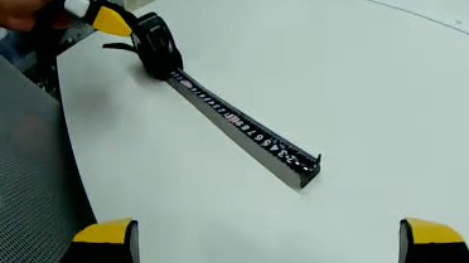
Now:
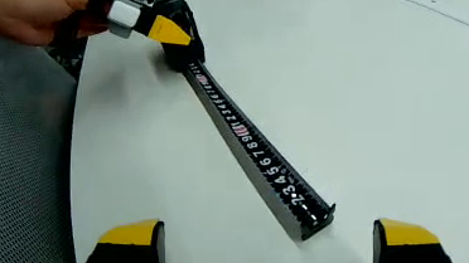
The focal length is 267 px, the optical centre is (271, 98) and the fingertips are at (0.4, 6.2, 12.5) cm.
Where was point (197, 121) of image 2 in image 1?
[192, 120]
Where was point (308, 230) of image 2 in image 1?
[305, 178]
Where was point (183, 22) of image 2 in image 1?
[163, 36]
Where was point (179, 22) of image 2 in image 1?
[159, 36]
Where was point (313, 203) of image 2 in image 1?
[304, 159]
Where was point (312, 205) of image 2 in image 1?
[303, 160]
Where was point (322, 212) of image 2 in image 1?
[311, 163]
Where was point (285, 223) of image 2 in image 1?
[285, 179]
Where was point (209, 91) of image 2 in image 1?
[196, 92]
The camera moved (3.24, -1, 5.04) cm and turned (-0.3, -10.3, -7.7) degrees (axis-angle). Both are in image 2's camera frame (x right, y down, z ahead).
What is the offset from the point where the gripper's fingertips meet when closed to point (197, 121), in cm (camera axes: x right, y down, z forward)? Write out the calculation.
In image 1: (192, 120)
Lens distortion: small
With the camera's turn undone = (192, 120) rotated by (0.3, 10.3, 7.7) degrees = (240, 111)
Shift in x = 240 - 197 = 43 px
Pixels from centre = 240 - 271 = -31 px
Depth = (focal length * move right - pixels from centre * move ahead) / shift = (267 * 3.24 - (-31) * 5.04) / 43 = (865.08 - (-156.24)) / 43 = 1021.32 / 43 = 23.8 cm
Right of the camera ≈ -6.8 cm
Down from the camera ≈ 2.1 cm
Offset = (right, down, depth) - fingertips = (-6.8, 2.1, 23.8) - (0.4, 6.2, 12.5) = (-7.2, -4.1, 11.3) cm
Is that point where the fingertips would close? no
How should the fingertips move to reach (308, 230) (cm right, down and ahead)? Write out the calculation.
In image 1: (305, 178)
Lens distortion: too large to triangulate
Estimated depth ≈ 14.3 cm
Right of the camera ≈ 2.2 cm
Down from the camera ≈ 7.8 cm
Offset = (right, down, depth) - fingertips = (2.2, 7.8, 14.3) - (0.4, 6.2, 12.5) = (1.8, 1.6, 1.8) cm
Is that point where the fingertips would close? no
